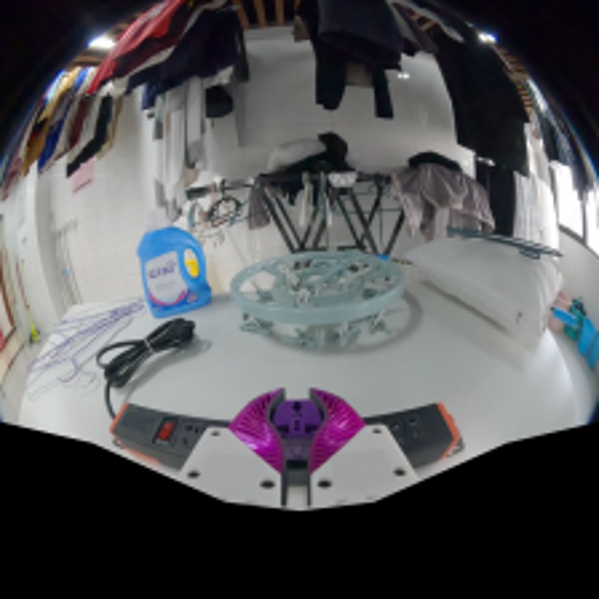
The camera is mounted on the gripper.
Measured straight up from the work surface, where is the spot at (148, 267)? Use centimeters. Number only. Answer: 11.4
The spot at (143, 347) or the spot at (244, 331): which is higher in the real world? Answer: spot at (143, 347)
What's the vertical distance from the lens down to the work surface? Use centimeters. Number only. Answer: 20.7
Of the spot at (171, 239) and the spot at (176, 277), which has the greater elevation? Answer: spot at (171, 239)
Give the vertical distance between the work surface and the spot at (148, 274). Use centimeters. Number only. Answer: 9.9
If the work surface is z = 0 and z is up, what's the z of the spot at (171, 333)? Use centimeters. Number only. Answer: 3.5
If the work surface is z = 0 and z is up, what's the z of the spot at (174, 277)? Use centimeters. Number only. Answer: 8.0
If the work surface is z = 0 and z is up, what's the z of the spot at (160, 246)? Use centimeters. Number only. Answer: 15.0
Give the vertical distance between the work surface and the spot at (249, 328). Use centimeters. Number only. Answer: 0.0
